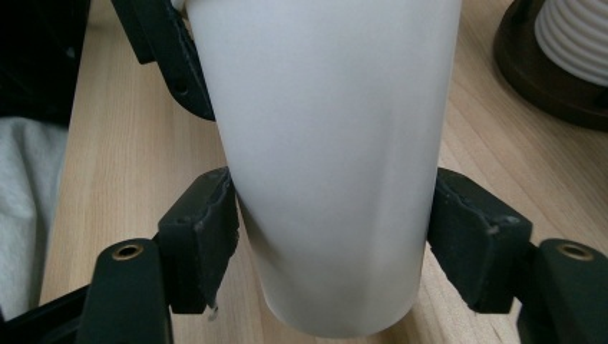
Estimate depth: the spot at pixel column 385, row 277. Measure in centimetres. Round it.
8 centimetres.
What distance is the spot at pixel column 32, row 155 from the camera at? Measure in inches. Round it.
9 inches.
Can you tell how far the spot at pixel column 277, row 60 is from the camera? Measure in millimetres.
54 millimetres.
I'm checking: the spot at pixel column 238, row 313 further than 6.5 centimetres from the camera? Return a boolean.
True
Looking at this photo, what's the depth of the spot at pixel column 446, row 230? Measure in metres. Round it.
0.08 metres.
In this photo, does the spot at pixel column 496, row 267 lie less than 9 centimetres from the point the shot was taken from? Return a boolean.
True
